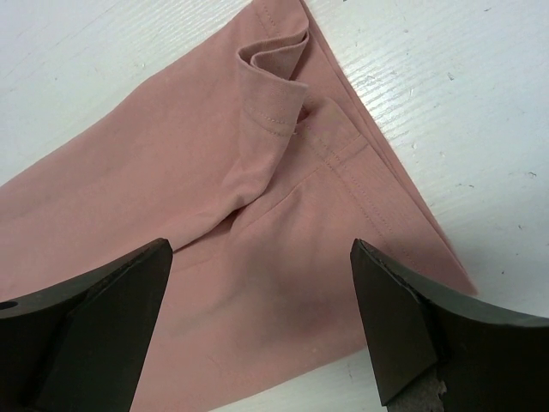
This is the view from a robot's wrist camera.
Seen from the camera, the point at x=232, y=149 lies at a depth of 0.217 m.
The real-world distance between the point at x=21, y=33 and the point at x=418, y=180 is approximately 0.311 m.
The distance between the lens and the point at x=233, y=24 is 0.210 m.
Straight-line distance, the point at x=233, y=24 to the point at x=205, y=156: 0.085 m.
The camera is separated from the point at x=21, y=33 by 0.258 m.
